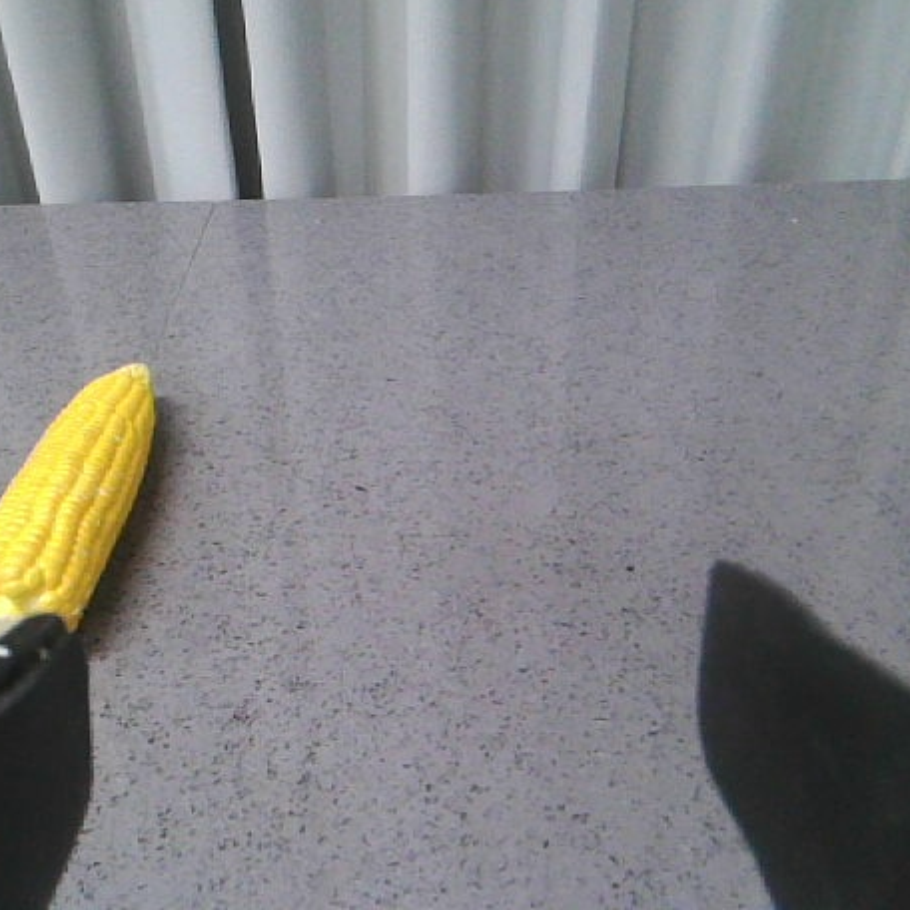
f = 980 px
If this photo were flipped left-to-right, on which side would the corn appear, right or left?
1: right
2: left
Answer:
1
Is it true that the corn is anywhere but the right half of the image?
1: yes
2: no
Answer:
1
